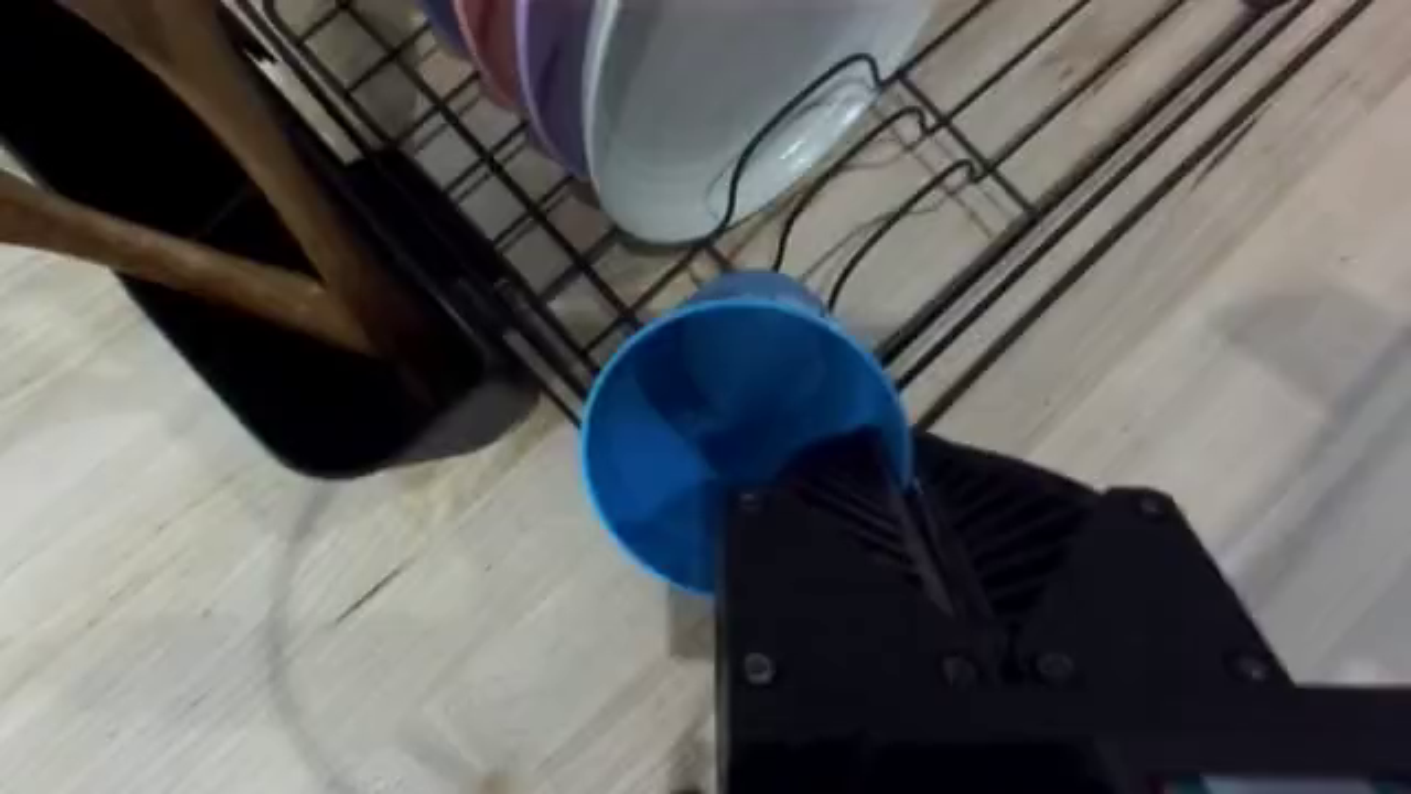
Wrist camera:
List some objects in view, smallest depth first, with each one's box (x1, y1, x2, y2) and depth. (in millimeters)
wooden spoon: [0, 172, 373, 355], 162 mm
wooden spoon: [60, 0, 434, 366], 167 mm
purple bowl: [516, 0, 593, 179], 202 mm
black utensil holder: [0, 0, 538, 479], 222 mm
white bowl: [584, 0, 935, 243], 259 mm
black dish rack: [236, 0, 1374, 428], 345 mm

